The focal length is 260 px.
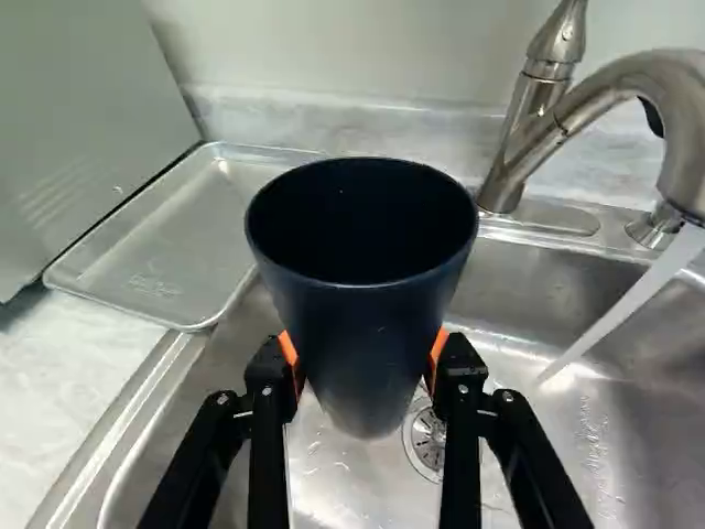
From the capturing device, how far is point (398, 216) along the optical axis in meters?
0.137

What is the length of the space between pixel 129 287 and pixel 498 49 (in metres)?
0.520

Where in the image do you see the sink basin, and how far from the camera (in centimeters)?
(331,484), 35.3 centimeters

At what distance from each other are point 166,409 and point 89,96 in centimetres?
35.7

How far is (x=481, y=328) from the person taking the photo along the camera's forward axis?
1.481 ft

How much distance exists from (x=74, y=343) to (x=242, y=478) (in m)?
0.218

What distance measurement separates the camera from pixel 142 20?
31.9 centimetres

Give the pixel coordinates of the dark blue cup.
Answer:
(369,320)

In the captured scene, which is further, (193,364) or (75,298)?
(75,298)

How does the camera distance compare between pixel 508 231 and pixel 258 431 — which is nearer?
pixel 258 431

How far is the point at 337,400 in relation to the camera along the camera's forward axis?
119mm

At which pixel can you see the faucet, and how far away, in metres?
[649,77], 0.132 metres

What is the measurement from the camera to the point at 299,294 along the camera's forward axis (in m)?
0.073

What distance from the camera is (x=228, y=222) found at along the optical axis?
360 mm

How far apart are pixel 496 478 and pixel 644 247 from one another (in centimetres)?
35.4

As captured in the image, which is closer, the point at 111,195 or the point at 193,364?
the point at 193,364

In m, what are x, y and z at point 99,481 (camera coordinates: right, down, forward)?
(-0.199, 0.156, 0.189)

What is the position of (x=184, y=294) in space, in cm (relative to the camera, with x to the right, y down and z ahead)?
(-19.5, 2.2, 28.6)

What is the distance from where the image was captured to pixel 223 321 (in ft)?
0.886

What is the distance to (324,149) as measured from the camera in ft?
1.434

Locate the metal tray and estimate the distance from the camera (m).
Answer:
(165, 249), 0.330 m
